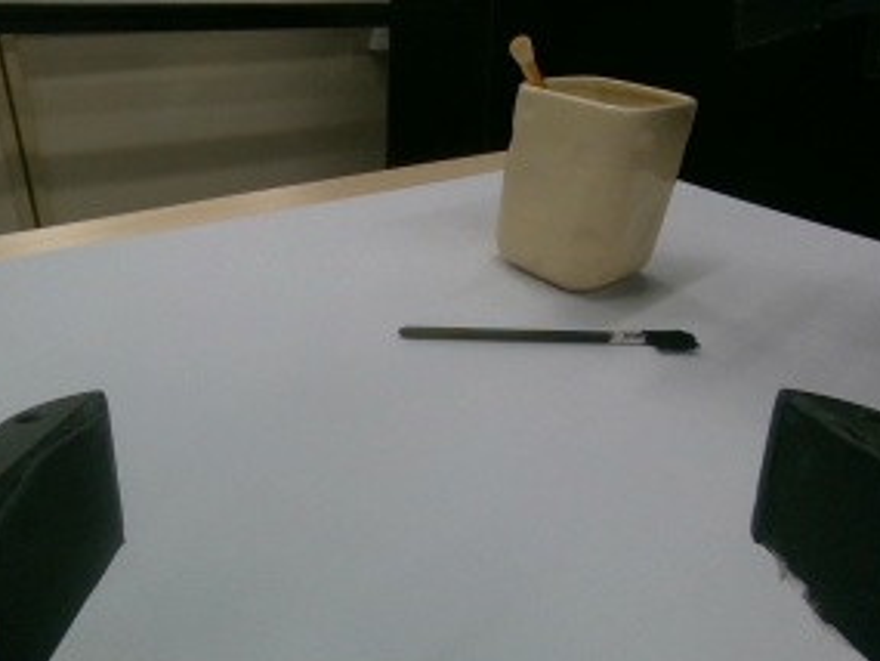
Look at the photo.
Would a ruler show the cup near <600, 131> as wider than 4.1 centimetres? Yes.
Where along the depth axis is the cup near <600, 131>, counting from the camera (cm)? The depth is 35.2 centimetres.
